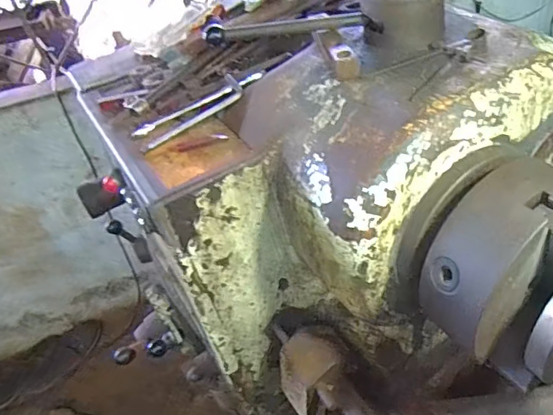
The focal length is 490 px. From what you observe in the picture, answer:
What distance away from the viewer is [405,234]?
0.52m

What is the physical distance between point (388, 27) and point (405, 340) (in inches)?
16.71

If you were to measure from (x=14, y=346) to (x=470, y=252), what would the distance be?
6.828 ft

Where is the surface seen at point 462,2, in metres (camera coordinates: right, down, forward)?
(0.726, -0.803, 1.775)

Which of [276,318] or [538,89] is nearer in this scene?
[538,89]

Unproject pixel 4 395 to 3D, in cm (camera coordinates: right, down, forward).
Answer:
(-98.6, 71.2, 215.0)

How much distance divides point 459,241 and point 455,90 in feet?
0.56

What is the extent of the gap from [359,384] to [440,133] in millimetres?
435

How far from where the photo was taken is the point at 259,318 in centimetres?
74.7

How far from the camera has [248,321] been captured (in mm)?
738

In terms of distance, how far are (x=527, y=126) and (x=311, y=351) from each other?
414 mm

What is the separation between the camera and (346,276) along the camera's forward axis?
0.56 meters

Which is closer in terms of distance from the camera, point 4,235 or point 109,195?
point 109,195

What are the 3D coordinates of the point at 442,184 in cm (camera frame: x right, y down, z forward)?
(18.2, -2.5, 50.5)

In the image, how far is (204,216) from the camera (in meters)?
0.60

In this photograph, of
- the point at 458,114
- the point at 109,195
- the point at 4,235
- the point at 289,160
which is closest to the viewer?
the point at 458,114

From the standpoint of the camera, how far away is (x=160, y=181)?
0.61m

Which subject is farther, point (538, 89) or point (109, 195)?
point (109, 195)

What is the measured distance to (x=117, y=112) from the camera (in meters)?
0.74

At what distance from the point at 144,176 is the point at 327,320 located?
36.4 centimetres

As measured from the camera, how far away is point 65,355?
2.20m

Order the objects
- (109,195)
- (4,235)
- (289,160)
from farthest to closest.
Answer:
(4,235) > (109,195) > (289,160)

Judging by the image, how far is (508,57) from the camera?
1.775 ft
